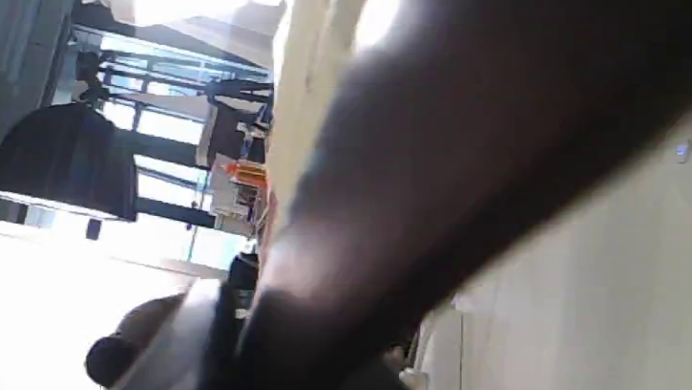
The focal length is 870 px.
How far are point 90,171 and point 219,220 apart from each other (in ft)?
1.937

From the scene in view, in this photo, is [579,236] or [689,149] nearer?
[689,149]

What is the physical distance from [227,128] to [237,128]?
3.9 cm

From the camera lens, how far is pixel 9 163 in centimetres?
356.3

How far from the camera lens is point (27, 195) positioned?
3513mm

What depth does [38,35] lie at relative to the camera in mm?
5219

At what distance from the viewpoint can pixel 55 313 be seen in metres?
3.903

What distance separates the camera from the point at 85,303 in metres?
3.943

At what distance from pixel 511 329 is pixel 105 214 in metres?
2.979

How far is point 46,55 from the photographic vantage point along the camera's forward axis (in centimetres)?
518.7

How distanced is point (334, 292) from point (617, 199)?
66.8 cm

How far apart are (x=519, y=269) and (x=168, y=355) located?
0.800 metres

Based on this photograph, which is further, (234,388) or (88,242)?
(88,242)

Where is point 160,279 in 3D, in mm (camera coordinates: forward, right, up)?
(3998, -860, -394)

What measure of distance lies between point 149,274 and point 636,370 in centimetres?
357.4

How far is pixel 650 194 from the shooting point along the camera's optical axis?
0.656 meters

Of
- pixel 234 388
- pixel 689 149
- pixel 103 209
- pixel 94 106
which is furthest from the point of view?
pixel 94 106

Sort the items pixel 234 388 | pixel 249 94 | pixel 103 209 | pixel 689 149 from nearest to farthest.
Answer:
1. pixel 234 388
2. pixel 689 149
3. pixel 249 94
4. pixel 103 209

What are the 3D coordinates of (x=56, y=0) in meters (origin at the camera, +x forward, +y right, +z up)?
(5.296, -1.831, 1.230)

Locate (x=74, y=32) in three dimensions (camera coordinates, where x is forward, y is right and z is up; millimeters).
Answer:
(5077, -1639, 984)

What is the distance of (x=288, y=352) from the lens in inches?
3.25

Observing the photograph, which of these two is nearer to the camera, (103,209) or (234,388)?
(234,388)

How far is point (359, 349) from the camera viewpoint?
74 millimetres
